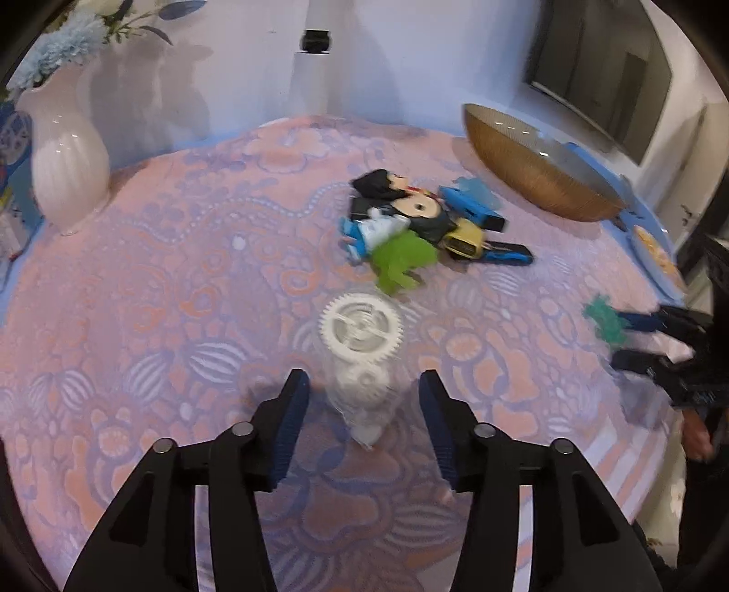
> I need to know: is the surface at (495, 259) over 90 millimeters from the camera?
Yep
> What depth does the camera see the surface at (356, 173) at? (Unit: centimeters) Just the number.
24.9
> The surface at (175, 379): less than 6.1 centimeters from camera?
Nope
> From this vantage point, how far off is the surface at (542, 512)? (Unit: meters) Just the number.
0.048
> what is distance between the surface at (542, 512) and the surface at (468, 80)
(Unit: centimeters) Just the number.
59.0
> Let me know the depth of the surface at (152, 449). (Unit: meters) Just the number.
0.059
